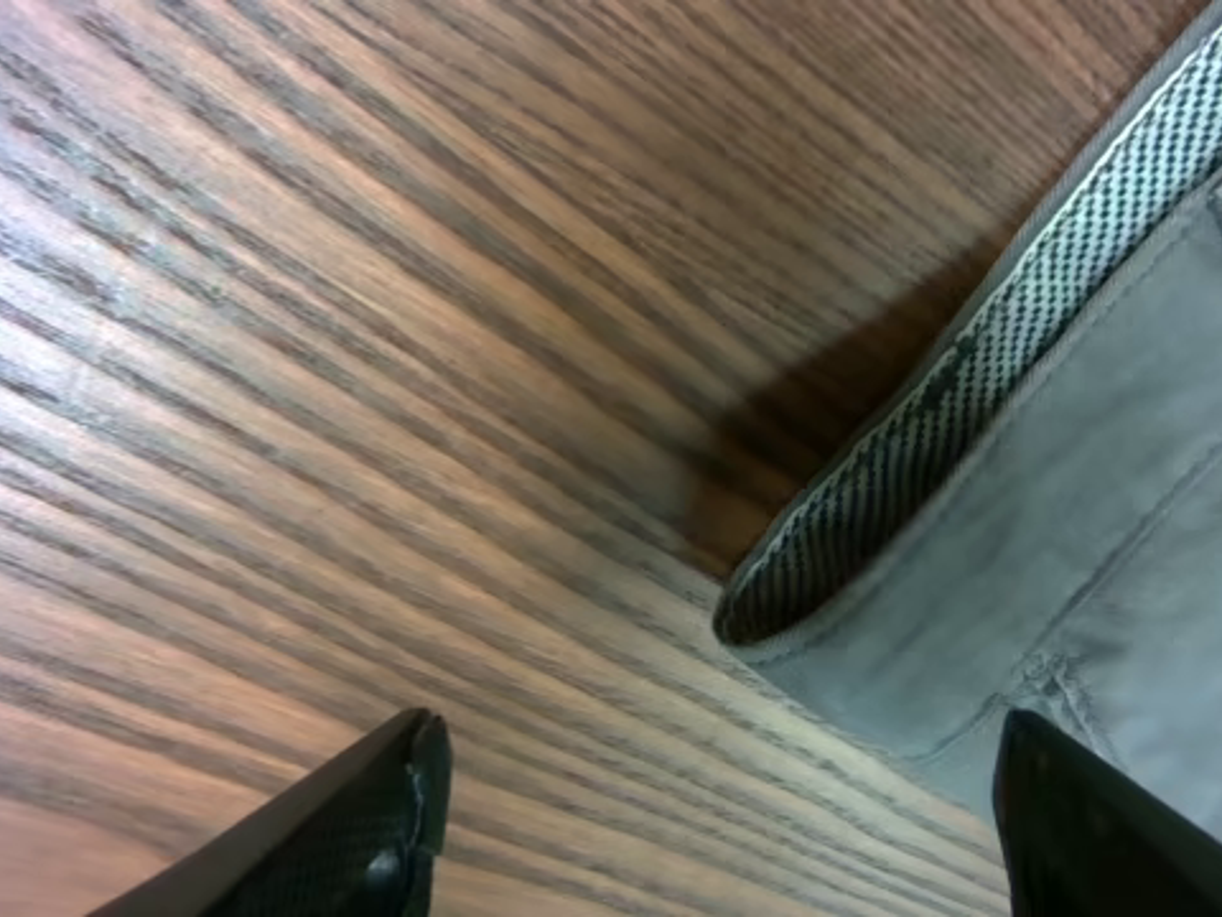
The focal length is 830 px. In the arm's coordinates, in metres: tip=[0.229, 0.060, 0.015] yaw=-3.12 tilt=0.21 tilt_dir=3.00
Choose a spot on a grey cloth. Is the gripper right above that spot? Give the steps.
Grey cloth: at (1215, 561)
Where the gripper would land: (678, 590)
Gap right in the picture ~ 0.091 m
Gap up in the picture ~ -0.004 m
Picture right, in the arm's axes = (cos(yaw), sin(yaw)) = (cos(-3.12), sin(-3.12)) = (-1.000, -0.022)
Picture up, in the arm's axes = (-sin(yaw), cos(yaw)) = (0.022, -1.000)
Move = gap right * picture right + gap up * picture up = 0.091 * (-1.000, -0.022) + (-0.004) * (0.022, -1.000) = (-0.091, 0.002) m
New position = tip + move = (0.229, 0.060) + (-0.091, 0.002) = (0.138, 0.062) m
Distance to move = sqrt((-0.091)**2 + 0.002**2) = 0.091 m
Lined up (within 0.02 m)? 0.091 >= 0.02, so no
